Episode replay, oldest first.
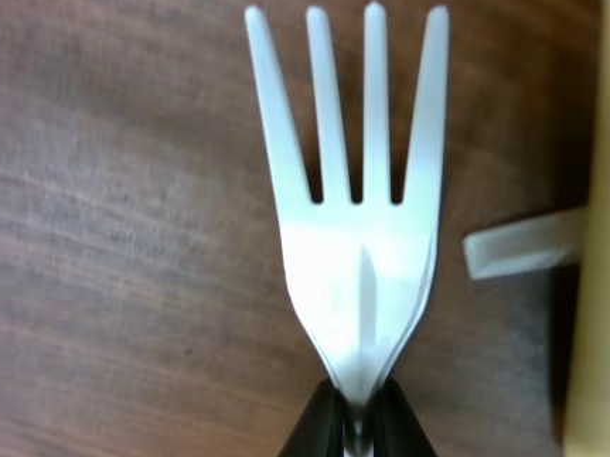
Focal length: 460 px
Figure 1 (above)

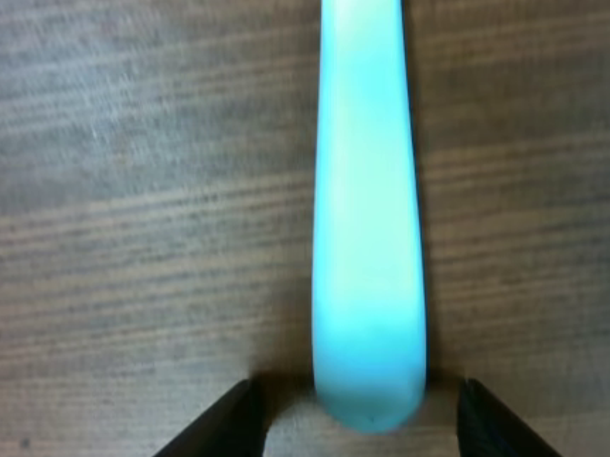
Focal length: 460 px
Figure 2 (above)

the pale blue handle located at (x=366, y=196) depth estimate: 8.3 cm
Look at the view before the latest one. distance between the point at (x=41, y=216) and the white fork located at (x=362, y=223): 5.9 cm
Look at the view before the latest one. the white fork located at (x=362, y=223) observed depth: 7.8 cm
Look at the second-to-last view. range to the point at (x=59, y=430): 11.7 cm
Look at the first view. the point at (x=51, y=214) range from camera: 9.0 cm
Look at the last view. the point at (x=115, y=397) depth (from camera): 10.6 cm
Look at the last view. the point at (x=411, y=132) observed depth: 8.4 cm
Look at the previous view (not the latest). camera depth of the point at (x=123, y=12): 7.2 cm
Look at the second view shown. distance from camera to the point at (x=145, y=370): 10.3 cm
